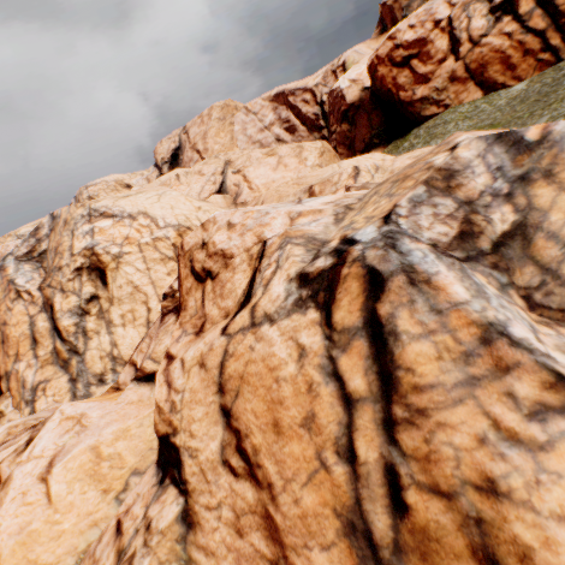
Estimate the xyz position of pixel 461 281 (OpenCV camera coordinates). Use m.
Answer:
(2.43, -0.03, 5.48)

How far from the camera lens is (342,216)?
27.7ft

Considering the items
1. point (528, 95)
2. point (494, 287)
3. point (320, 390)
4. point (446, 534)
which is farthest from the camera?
point (528, 95)

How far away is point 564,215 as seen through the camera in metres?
5.78

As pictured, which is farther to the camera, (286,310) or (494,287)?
(286,310)

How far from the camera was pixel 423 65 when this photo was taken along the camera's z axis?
138 feet

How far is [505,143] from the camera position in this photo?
260 inches

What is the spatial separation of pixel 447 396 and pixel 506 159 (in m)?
4.12

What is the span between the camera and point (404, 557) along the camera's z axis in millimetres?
5230

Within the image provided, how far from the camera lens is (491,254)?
6081 millimetres

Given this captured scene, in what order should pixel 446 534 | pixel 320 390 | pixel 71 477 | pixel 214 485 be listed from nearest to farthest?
pixel 446 534 < pixel 320 390 < pixel 214 485 < pixel 71 477

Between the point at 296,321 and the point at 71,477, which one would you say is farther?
the point at 71,477

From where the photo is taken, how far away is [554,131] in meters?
6.19

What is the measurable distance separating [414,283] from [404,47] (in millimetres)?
46723

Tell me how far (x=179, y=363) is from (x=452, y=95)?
4273cm

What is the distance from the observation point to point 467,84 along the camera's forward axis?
128 feet

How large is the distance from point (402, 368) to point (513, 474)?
159 centimetres

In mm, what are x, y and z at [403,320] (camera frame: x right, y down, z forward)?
(1637, 495, 5458)

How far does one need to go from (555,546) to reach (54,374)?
935 inches

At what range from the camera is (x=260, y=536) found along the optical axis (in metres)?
6.96

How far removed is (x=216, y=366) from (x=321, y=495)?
3073mm

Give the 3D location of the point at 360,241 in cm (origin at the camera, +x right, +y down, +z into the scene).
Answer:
(131, -74, 668)

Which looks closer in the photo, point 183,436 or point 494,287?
point 494,287
